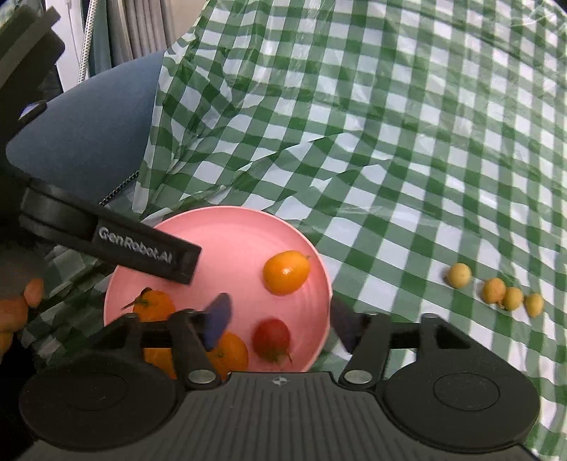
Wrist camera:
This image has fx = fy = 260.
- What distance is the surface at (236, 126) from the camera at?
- Maybe 39.4 centimetres.
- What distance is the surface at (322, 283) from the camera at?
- Maybe 21.8 centimetres.
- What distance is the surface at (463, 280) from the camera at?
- Maybe 22.3 centimetres.
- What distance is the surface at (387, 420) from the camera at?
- Maybe 4.1 centimetres.
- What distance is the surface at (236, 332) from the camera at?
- Maybe 20.6 centimetres.
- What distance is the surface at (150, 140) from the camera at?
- Maybe 27.3 centimetres.
